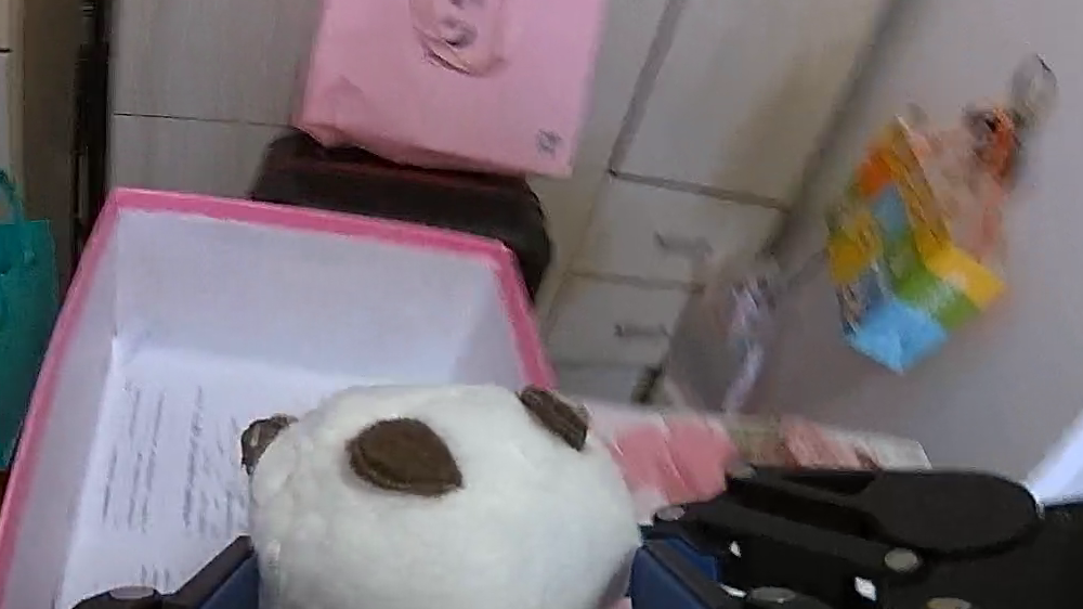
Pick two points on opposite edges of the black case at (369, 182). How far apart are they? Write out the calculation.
Actual size ≈ 35.0 cm
Edge pixels: (270, 147), (551, 246)
Size in pixels = √((551 - 270)² + (246 - 147)²) = 298 px
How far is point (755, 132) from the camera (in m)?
1.113
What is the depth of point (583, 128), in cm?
106.6
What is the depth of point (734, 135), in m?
1.114
